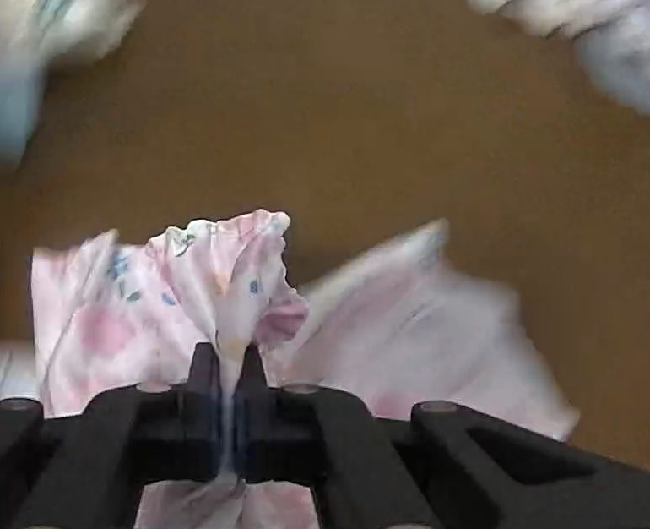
Under 600 mm from the camera, the smooth brown desk at (356,108)? Yes or no? Yes.
Depth check: which is nearer the camera, point (400,72) or point (453,262)? Point (453,262).
Compute the depth of point (450,52) in camera coordinates. I need it in millimeters. Approx. 388 mm.
camera to point (170,81) distance pls
I need it in millimeters. Approx. 340 mm.
Out of point (320,32) and point (92,470), which one is the farther away? Point (320,32).
How much distance lies between the smooth brown desk at (356,108) and point (170,81), point to point (millimeters)? Approx. 107 mm.
More than 560 mm between the camera and point (5,38)? Yes or no? No.
